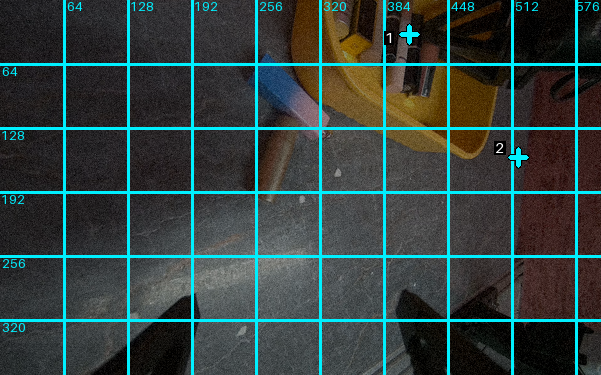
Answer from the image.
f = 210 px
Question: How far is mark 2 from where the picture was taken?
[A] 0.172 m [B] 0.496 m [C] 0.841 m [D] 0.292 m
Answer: B

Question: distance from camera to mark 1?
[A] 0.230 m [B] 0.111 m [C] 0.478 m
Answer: A

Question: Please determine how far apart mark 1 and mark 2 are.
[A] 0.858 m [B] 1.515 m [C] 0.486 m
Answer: C

